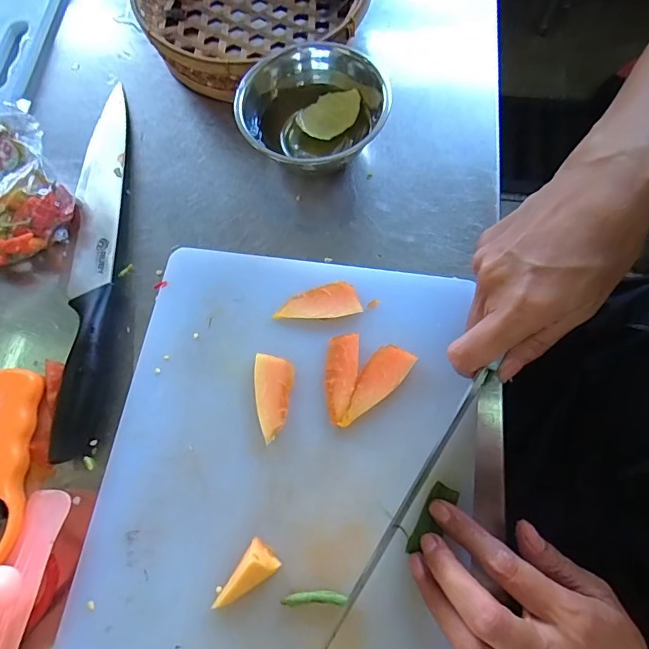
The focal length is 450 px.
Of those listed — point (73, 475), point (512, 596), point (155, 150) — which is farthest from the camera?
point (155, 150)

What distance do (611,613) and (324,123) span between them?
0.37 m

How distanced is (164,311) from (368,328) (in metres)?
0.14

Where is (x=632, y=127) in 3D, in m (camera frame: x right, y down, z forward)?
(0.167, -0.106, 0.241)

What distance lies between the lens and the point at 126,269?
34.0cm

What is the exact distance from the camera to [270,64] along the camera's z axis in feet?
1.11

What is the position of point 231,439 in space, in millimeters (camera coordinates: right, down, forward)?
(-59, 74, 286)

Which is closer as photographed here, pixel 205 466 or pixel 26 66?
pixel 205 466

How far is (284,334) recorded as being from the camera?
0.998 ft

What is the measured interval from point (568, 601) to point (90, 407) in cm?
30.8

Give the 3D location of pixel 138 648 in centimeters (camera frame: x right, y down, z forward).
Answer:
(-10.5, 18.3, 25.3)

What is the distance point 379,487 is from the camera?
27.2 cm

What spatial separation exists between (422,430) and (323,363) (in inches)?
2.99

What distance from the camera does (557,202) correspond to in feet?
0.79

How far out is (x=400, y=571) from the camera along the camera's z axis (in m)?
0.26

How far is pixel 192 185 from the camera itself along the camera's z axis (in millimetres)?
365

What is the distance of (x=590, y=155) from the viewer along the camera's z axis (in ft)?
0.79

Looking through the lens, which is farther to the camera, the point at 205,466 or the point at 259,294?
the point at 259,294

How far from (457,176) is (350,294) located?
0.444ft

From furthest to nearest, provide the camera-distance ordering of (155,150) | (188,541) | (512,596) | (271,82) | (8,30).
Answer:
(8,30) > (155,150) > (271,82) > (188,541) > (512,596)

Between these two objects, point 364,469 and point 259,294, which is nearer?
point 364,469

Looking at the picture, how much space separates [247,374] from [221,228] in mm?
124

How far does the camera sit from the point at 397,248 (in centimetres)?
33.4
